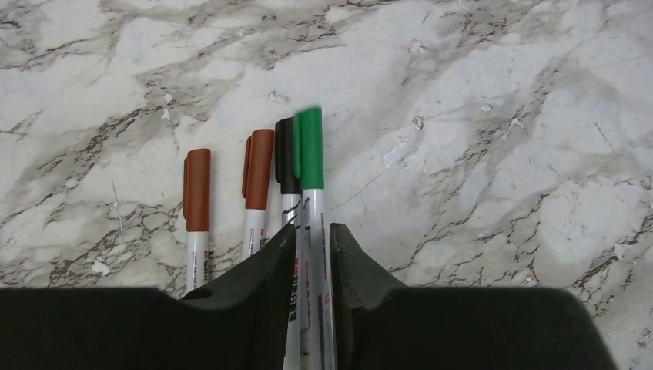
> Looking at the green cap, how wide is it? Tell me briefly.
I'd estimate 0.014 m.
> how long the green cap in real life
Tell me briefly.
Approximately 0.040 m.
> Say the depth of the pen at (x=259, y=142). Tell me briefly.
Its depth is about 0.171 m.
